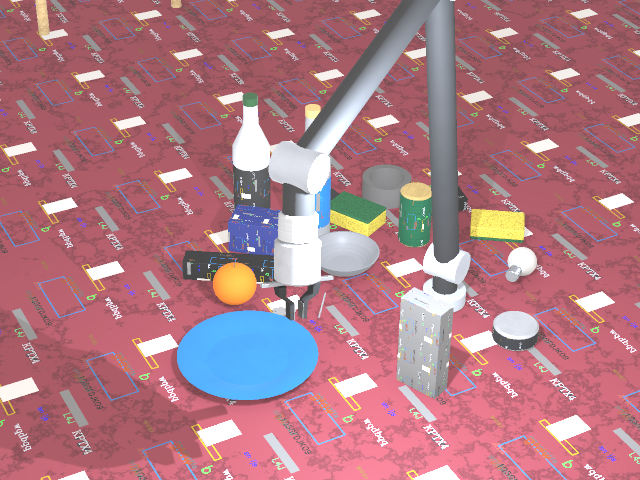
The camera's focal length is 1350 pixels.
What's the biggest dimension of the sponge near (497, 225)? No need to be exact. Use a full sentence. Based on the photo, the length of the sponge near (497, 225) is estimated at 0.1 meters.
